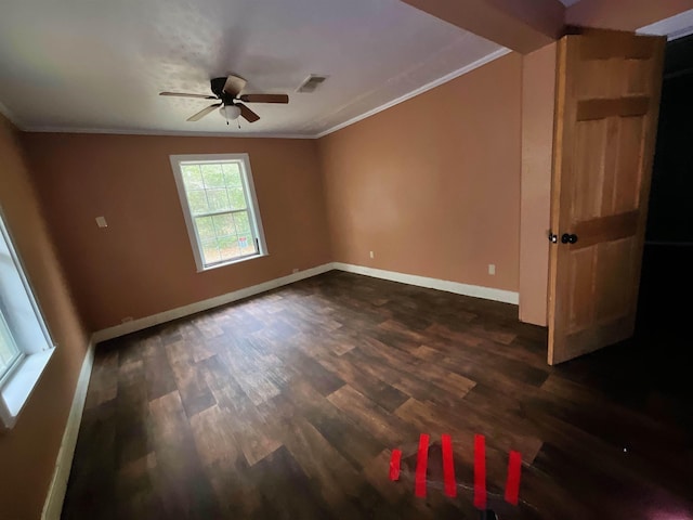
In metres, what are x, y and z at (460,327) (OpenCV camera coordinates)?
(1.10, 0.65, 2.76)

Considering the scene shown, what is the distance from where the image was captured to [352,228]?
498 cm

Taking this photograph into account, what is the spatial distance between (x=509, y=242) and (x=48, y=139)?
504cm

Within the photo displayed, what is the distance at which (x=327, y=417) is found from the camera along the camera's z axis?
1.87 metres

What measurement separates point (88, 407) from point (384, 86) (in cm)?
403

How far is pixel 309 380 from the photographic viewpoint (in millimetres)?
2279

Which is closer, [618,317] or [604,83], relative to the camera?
[604,83]

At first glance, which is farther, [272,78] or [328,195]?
[328,195]

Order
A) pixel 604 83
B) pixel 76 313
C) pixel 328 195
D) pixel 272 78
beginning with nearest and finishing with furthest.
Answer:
pixel 604 83 → pixel 272 78 → pixel 76 313 → pixel 328 195

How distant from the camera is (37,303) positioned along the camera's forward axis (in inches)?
81.7

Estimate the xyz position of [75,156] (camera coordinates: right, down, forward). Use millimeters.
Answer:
(-3075, -1172, 3262)

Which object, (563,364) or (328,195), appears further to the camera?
(328,195)

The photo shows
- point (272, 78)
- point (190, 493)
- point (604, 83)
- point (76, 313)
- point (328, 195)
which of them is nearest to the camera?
point (190, 493)

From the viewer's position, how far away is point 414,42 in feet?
7.39

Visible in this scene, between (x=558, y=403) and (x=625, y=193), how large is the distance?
1490mm

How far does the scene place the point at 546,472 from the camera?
135 centimetres

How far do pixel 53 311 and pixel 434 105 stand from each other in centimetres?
412

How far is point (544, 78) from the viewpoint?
2.18 m

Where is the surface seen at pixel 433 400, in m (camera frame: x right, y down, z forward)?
(0.58, 0.93, 1.90)

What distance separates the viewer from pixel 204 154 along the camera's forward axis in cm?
412

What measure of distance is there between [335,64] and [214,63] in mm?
961

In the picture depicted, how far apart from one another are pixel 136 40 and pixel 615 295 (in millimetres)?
3701

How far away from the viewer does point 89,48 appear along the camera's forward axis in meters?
1.81
